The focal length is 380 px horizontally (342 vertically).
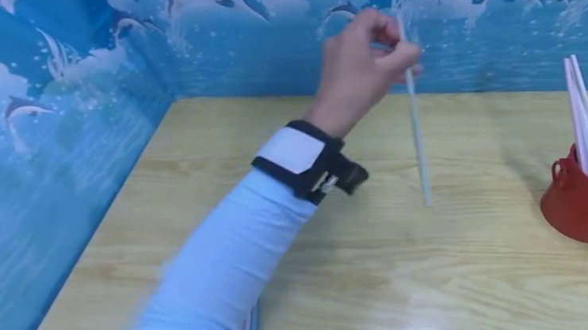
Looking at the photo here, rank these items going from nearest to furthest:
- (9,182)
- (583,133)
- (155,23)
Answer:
(583,133) < (9,182) < (155,23)

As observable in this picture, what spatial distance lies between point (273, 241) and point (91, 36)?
0.450m

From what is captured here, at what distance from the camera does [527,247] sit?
0.456m

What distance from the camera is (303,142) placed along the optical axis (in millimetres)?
282

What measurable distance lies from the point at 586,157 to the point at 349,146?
0.986 ft

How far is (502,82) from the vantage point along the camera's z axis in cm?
61.6

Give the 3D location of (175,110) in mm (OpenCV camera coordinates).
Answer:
(-230, -117, 730)

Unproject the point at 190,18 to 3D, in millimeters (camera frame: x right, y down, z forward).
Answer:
(-162, -253, 570)

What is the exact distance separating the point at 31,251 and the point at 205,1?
42.8cm

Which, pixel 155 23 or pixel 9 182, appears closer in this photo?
pixel 9 182

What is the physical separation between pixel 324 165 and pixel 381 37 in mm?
141

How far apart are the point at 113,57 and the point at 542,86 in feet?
2.298

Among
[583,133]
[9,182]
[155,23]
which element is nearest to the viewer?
[583,133]

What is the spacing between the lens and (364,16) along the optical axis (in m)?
0.298

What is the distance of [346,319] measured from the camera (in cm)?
44.1

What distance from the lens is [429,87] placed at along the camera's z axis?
0.654 meters

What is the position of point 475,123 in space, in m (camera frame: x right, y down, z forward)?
(0.294, -0.075, 0.595)

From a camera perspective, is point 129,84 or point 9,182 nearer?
point 9,182

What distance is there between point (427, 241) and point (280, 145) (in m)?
0.291

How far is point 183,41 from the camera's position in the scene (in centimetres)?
60.9

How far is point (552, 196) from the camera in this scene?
1.479ft

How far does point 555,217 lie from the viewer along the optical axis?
0.463 m
